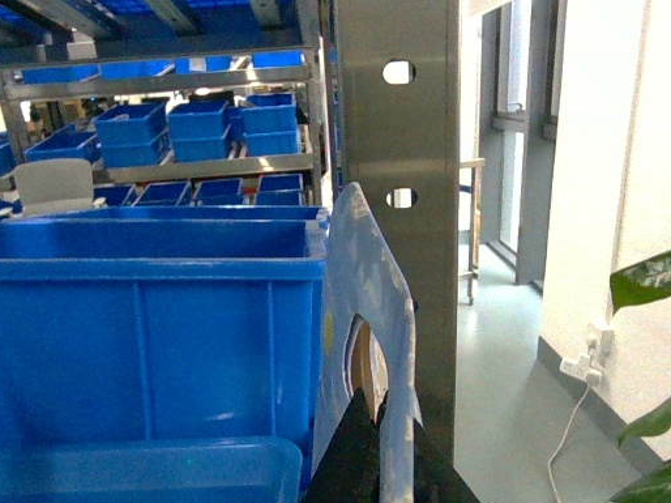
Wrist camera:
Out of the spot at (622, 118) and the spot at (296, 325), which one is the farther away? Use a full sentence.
Of the pair the spot at (622, 118) and the spot at (296, 325), the one farther out is the spot at (622, 118).
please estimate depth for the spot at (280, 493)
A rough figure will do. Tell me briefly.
The scene depth at the spot at (280, 493) is 14 inches.
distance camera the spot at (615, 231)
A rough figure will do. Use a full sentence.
Looking through the camera, the spot at (615, 231) is about 60 inches away.
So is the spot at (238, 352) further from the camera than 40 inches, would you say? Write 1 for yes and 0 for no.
0
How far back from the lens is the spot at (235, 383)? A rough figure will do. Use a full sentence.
The range from the camera to the spot at (235, 383) is 16 inches.
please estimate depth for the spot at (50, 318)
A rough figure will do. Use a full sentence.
From where the picture was taken, the spot at (50, 318) is about 15 inches away.
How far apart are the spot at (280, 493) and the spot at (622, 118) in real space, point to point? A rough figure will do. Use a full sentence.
The distance of the spot at (280, 493) from the spot at (622, 118) is about 59 inches.
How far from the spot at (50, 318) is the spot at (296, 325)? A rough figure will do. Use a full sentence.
As the crow flies, the spot at (296, 325) to the spot at (50, 318) is 7 inches.
